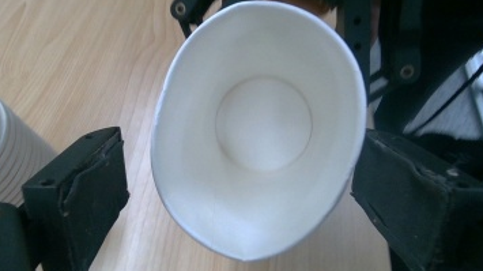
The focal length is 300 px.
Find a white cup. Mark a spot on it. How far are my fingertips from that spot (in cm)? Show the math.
Where the fingertips would meet: at (248, 153), depth ≈ 11.2 cm
White cup: at (260, 120), depth ≈ 11.4 cm
Ahead = object depth − fingertip depth = 11.4 − 11.2 = 0.2 cm
Right of the fingertips ≈ 0.5 cm
Down from the fingertips ≈ -1.3 cm
Total distance = √(ahead² + right² + down²) = √(0.2² + 0.5² + (-1.3)²) = 1.4 cm
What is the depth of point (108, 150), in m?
0.087
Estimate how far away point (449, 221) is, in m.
0.063
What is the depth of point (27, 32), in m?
0.314
